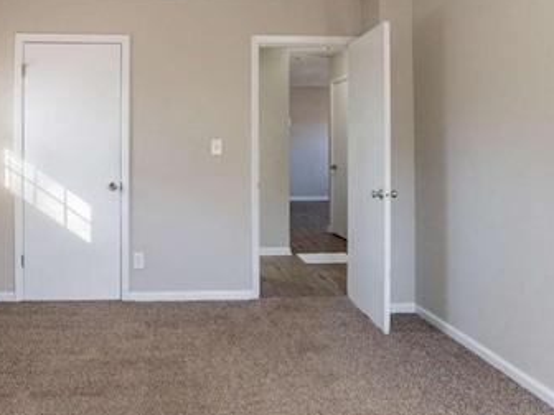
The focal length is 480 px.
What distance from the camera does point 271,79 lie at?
545 centimetres

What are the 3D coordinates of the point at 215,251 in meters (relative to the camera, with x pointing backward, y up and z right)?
(-3.77, -0.33, -0.50)

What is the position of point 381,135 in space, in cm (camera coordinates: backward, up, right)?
(-323, 47, 64)

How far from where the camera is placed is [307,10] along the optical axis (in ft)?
12.2

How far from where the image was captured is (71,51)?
11.0 ft

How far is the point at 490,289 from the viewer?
2998mm

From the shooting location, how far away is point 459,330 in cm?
331

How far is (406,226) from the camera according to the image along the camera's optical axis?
3707 millimetres

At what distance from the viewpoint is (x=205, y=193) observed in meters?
3.71

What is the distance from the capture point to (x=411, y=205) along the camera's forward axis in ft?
12.1

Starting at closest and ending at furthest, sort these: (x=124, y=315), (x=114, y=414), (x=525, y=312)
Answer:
(x=114, y=414) → (x=525, y=312) → (x=124, y=315)

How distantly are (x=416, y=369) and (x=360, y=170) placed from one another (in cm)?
137

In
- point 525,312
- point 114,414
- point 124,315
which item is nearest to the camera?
point 114,414

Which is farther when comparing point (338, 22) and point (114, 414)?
point (338, 22)

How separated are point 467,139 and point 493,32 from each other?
0.62 m

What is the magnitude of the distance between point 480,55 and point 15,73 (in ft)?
10.2

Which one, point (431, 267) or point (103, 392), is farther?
point (431, 267)

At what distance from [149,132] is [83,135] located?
50cm

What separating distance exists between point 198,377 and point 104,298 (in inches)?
55.3

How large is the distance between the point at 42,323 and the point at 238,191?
1.69 m

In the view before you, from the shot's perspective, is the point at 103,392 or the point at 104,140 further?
the point at 104,140

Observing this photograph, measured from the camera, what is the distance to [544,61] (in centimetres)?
249

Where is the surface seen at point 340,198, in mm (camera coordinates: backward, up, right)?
(-6636, 143, 780)
